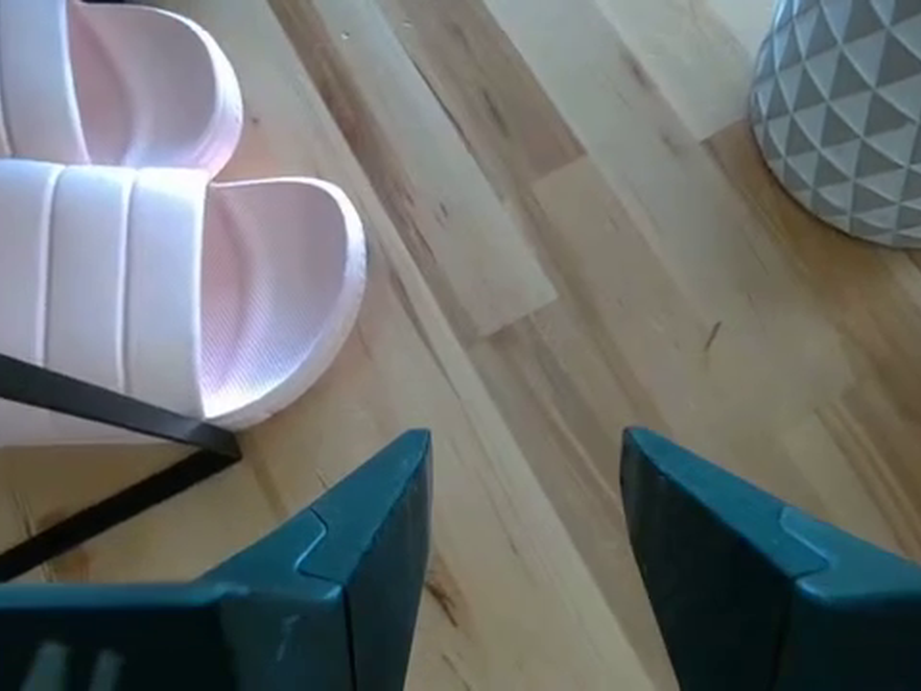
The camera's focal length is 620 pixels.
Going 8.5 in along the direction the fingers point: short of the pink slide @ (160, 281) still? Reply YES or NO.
NO

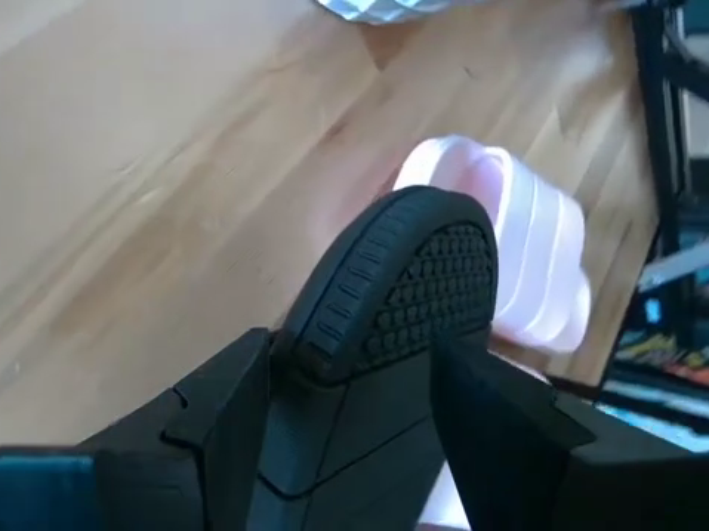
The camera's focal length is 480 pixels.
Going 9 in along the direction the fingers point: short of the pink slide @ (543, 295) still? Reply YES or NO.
NO

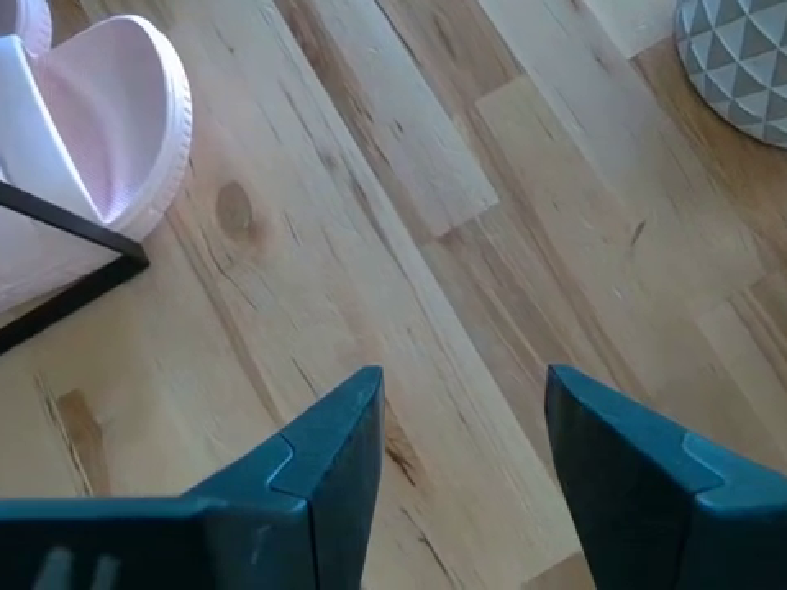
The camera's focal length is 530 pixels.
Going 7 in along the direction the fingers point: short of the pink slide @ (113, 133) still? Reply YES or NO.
NO

